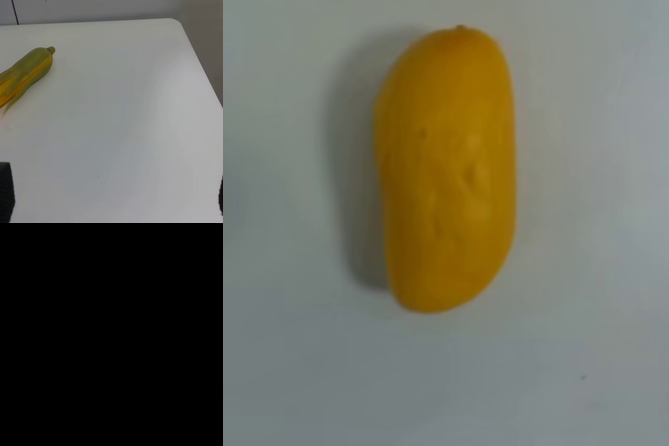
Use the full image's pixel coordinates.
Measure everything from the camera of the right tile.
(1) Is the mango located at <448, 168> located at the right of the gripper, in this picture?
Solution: Yes
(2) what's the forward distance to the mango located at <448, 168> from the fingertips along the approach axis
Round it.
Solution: Around 0.09m
